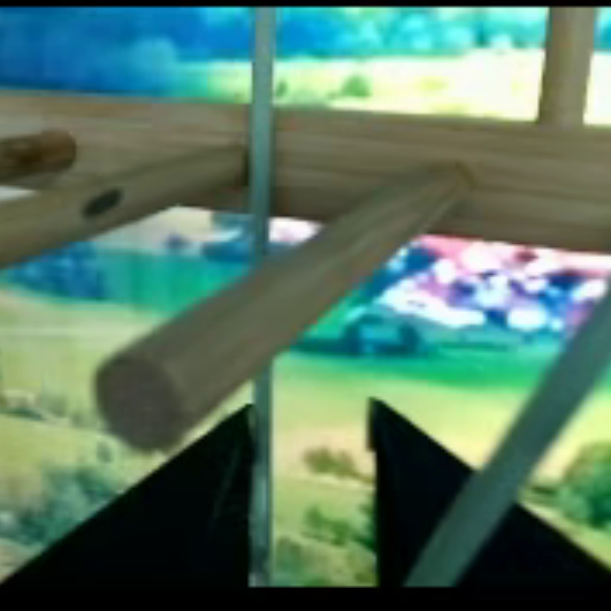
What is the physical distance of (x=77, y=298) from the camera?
212 mm

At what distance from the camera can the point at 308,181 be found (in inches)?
5.31

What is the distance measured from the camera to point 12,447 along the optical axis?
0.237 meters

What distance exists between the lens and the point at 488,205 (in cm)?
12.5

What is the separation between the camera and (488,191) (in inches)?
4.91

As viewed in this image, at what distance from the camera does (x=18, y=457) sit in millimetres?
237

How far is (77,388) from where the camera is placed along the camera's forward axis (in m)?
0.221

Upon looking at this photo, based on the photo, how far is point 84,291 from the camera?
0.211 m
